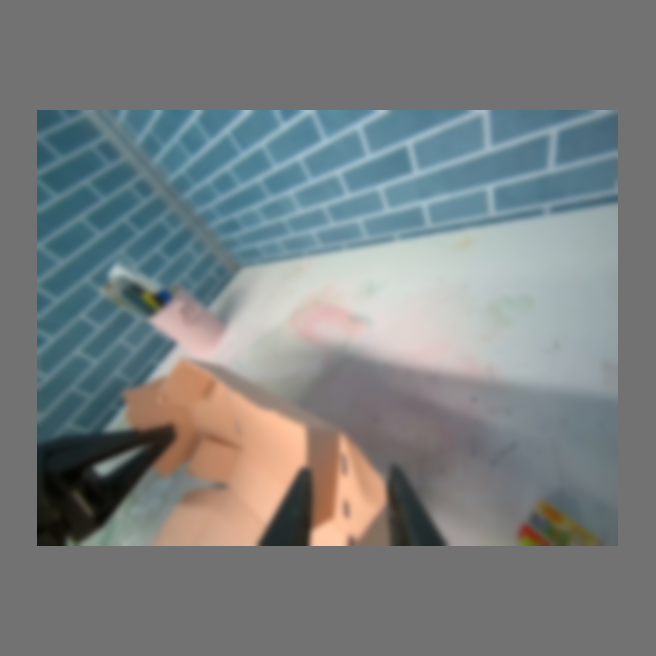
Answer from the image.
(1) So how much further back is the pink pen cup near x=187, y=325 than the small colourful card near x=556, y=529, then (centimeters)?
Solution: 39.7 cm
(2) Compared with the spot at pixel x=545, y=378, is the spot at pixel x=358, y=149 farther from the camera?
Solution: yes
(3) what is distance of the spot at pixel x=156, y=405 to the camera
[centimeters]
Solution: 23.8 cm
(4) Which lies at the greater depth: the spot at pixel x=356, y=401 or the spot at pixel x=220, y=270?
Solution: the spot at pixel x=220, y=270
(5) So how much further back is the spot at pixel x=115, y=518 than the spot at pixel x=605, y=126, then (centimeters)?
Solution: 13.2 cm
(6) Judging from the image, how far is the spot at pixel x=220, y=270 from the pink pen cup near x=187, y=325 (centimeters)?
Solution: 34.5 cm
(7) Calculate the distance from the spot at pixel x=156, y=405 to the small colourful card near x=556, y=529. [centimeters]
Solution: 31.1 cm
